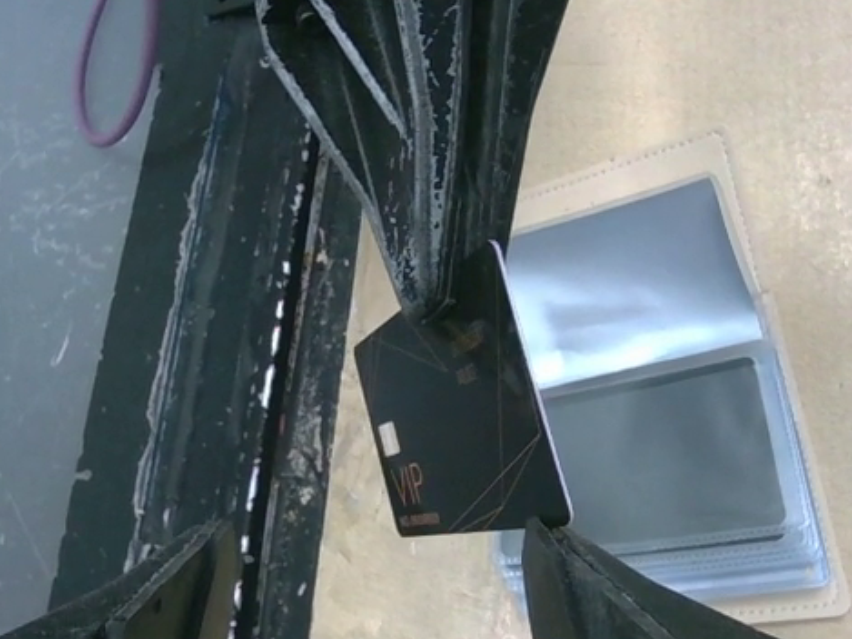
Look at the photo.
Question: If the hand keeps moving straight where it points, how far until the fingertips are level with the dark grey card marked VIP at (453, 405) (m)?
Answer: 0.034 meters

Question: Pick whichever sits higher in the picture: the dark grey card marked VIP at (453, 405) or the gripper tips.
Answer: the dark grey card marked VIP at (453, 405)

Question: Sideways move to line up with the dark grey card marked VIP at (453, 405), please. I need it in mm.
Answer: 16 millimeters to the right

